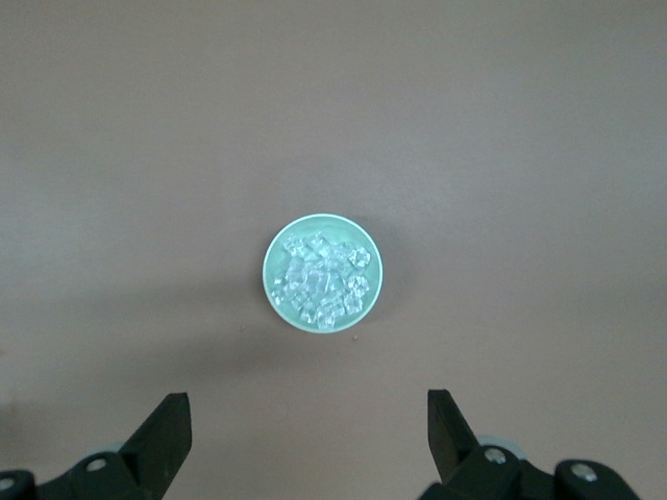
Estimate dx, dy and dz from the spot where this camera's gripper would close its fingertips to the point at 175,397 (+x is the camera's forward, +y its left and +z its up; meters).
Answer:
(-0.024, 0.045, 0.009)

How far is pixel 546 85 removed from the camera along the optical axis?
0.498 metres

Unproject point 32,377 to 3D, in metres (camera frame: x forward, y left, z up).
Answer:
(0.503, 0.382, -0.159)

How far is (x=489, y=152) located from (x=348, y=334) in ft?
0.946

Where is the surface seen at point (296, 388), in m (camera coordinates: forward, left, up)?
(0.512, 0.050, -0.173)

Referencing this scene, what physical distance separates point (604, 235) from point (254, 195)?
0.446 meters

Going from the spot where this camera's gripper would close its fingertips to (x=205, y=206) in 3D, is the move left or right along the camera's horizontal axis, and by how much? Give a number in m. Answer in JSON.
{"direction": "left", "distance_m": 0.150}

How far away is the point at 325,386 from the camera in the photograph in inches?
20.17

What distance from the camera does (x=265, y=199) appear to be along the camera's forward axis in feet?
1.638

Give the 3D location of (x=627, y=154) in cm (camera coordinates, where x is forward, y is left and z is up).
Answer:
(50.5, -36.9, 12.3)

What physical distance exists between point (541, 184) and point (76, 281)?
0.595m

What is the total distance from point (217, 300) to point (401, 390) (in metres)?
0.260

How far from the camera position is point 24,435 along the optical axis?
507 mm

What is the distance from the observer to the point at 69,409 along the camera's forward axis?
50.7 centimetres

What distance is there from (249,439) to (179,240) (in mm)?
268

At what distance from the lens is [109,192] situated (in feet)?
1.622

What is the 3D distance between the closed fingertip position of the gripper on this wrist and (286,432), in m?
0.394

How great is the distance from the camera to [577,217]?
1.665ft

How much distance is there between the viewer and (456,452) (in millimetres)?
113

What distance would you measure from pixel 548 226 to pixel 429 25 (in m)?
0.291

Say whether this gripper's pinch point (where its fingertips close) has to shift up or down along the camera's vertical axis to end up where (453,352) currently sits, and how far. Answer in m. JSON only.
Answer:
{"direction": "down", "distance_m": 0.069}

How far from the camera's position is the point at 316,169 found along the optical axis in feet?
1.636
